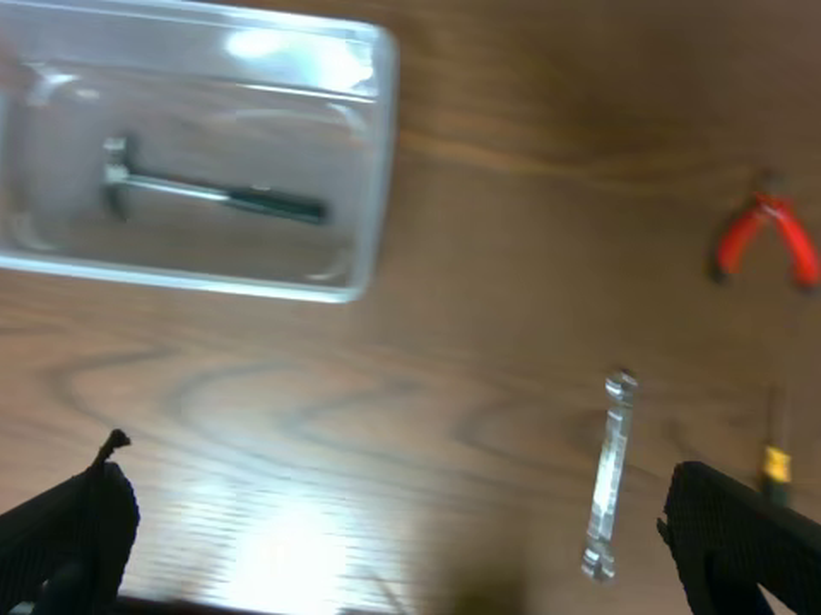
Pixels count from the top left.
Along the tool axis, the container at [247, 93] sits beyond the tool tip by 41.7 cm.
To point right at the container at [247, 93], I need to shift 12.6 cm to the left and 4.1 cm up.
